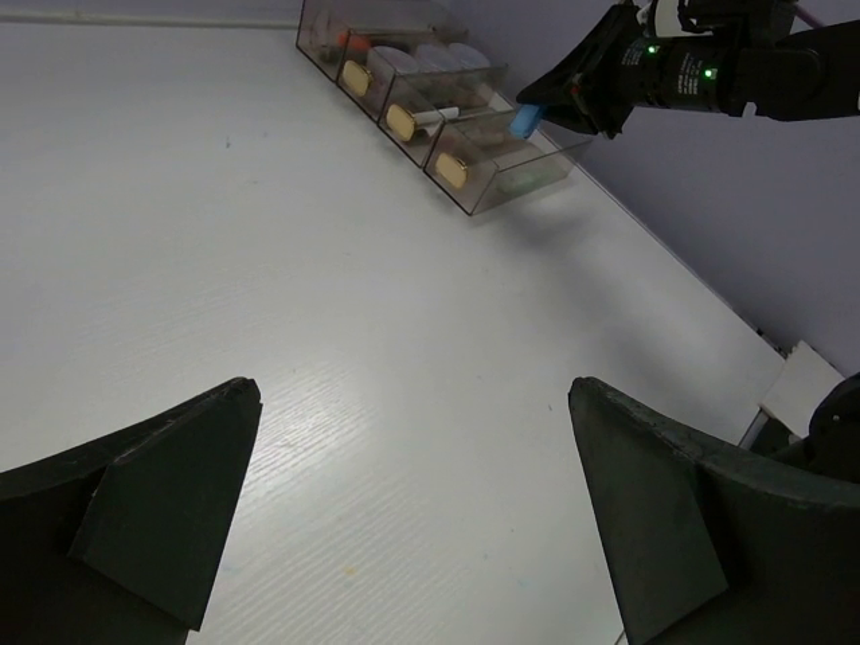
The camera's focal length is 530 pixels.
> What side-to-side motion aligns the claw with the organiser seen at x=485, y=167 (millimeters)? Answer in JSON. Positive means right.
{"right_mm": 59}
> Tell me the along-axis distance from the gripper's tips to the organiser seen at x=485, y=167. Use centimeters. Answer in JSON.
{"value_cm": 37.1}
